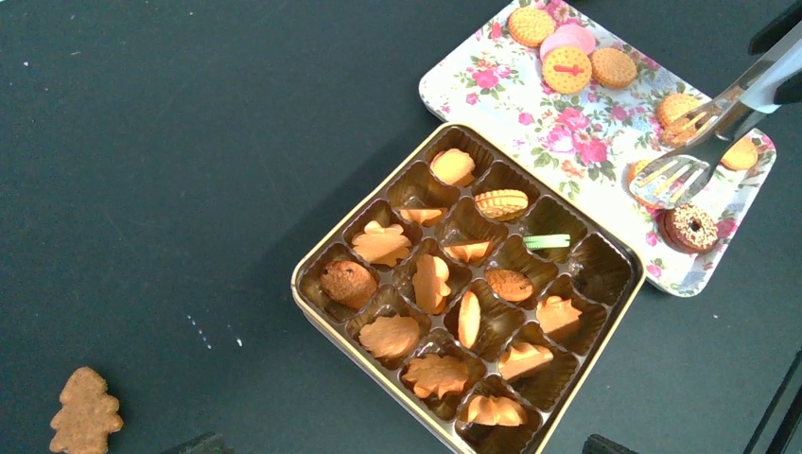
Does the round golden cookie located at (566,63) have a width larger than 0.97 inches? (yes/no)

yes

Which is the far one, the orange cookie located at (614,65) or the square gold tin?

the orange cookie

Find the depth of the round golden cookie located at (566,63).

approx. 15.6 inches

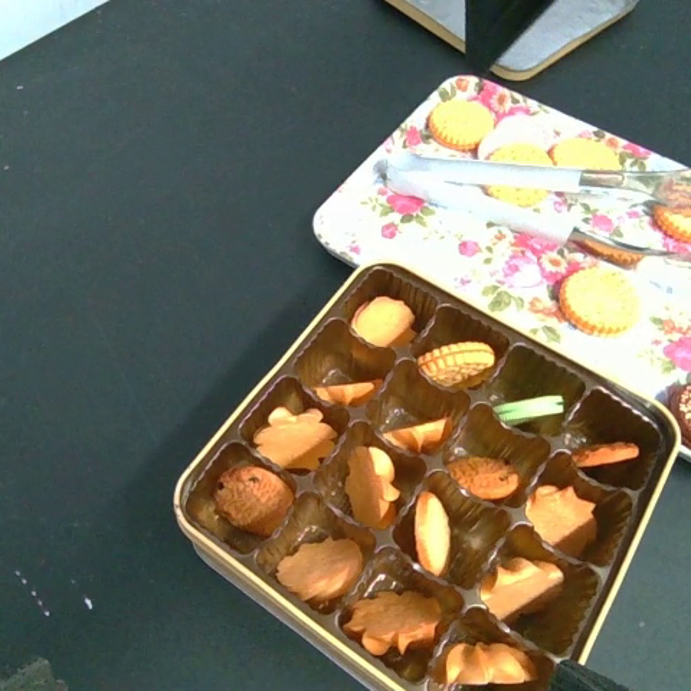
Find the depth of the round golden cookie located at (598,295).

approx. 15.2 inches

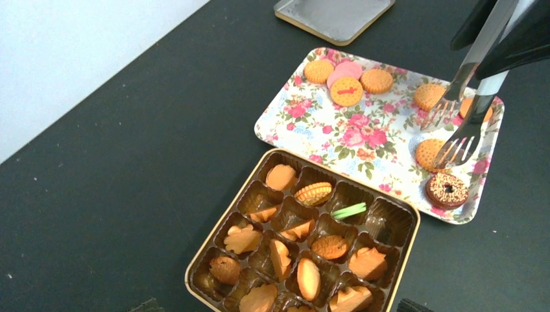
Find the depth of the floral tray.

approx. 15.4 inches

